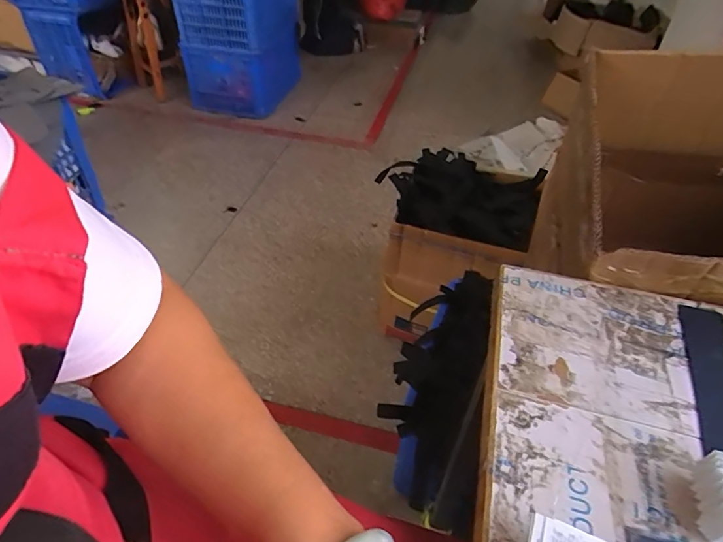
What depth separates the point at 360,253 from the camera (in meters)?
1.622

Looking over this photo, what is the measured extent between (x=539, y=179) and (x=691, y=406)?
3.239ft

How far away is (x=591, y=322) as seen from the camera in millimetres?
436

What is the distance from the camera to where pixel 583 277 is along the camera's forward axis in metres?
0.478

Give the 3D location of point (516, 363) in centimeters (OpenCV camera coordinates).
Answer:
(13.0, 7.8, 39.9)

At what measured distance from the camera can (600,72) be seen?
0.734m

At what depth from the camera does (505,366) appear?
0.395 metres

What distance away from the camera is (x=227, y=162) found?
1.969 metres

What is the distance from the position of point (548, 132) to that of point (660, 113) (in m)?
1.456

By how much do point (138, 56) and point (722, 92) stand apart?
8.059 ft

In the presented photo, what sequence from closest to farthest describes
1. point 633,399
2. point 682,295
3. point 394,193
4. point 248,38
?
point 633,399, point 682,295, point 394,193, point 248,38

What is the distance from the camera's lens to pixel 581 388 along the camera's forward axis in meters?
0.383

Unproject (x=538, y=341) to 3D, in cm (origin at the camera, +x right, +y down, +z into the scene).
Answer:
(15.7, 6.3, 41.8)

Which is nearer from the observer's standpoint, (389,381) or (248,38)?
(389,381)

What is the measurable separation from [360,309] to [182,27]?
5.146ft

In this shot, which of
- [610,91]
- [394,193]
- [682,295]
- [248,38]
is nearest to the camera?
[682,295]

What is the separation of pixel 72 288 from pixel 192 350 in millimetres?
100

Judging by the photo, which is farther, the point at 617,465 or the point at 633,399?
the point at 633,399

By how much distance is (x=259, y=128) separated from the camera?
88.38 inches

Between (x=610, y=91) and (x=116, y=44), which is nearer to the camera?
(x=610, y=91)

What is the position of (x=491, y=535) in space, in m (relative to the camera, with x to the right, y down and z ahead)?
(0.083, 0.169, 0.301)

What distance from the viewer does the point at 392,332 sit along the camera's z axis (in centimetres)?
131.0

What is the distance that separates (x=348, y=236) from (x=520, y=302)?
124.6 centimetres
